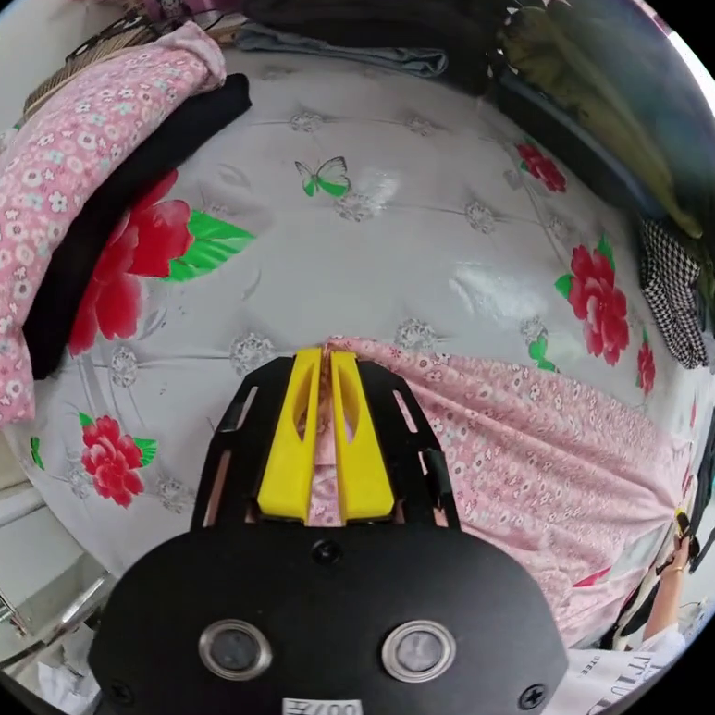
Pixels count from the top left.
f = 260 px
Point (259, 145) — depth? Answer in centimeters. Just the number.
17.6
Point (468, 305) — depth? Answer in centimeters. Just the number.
19.6
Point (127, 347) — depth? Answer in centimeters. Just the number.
15.6
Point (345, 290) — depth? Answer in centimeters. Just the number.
18.2
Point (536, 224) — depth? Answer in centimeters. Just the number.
21.4
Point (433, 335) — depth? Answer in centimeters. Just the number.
19.1
